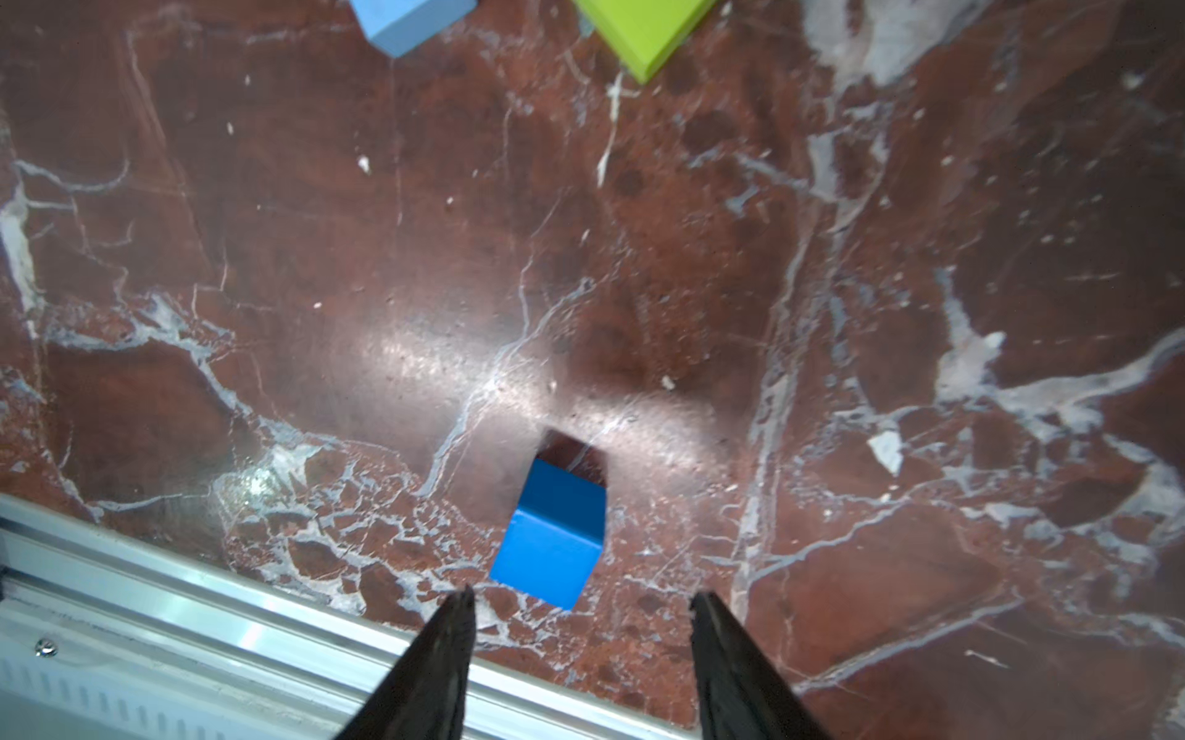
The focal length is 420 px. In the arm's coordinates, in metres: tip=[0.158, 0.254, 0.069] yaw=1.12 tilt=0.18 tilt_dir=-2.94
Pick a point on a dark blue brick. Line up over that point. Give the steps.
Dark blue brick: pixel (553, 538)
Where the gripper would land: (604, 461)
Gap right in the image ≈ -0.013 m
Gap up in the image ≈ -0.008 m
Image right, in the arm's axes = (cos(yaw), sin(yaw)) = (cos(1.12), sin(1.12)) = (0.436, 0.900)
Image up, in the arm's axes = (-sin(yaw), cos(yaw)) = (-0.900, 0.436)
Move = gap right × image right + gap up × image up = -0.013 × (0.436, 0.900) + (-0.008) × (-0.900, 0.436) = (0.002, -0.015) m
Target = tip + move = (0.158, 0.254) + (0.002, -0.015) = (0.160, 0.239) m
Distance to move = √(0.002² + (-0.015)²) = 0.015 m
Lined up before the move (within 0.02 m)? 0.015 < 0.02, so yes
